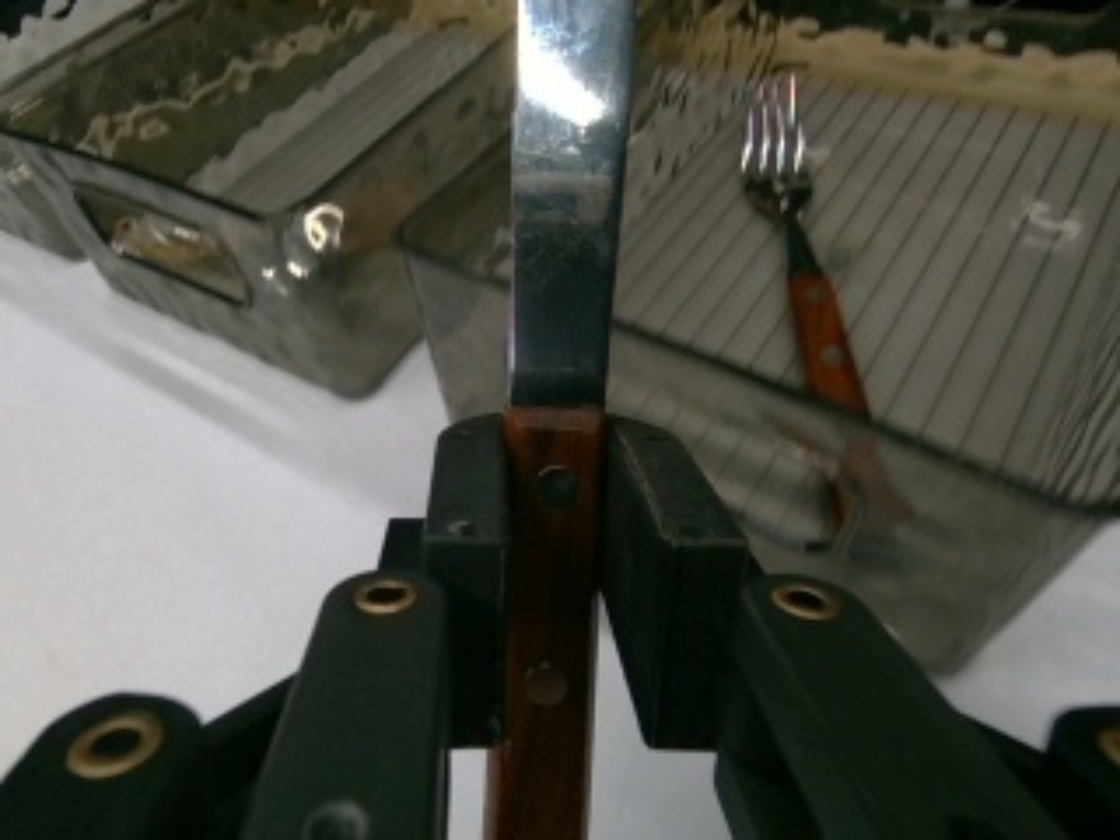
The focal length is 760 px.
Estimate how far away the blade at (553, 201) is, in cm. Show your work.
Physical span ≈ 1.1 cm
Opposite edges: (517, 200), (618, 204)
Span in pixels = √((618 − 517)² + (204 − 200)²) = 101 px
Distance = focal length × physical span ÷ span in pixels = 760 × 1.1 ÷ 101 = 8.3 cm
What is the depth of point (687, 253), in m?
0.276
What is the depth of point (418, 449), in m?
0.241
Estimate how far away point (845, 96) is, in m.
0.321
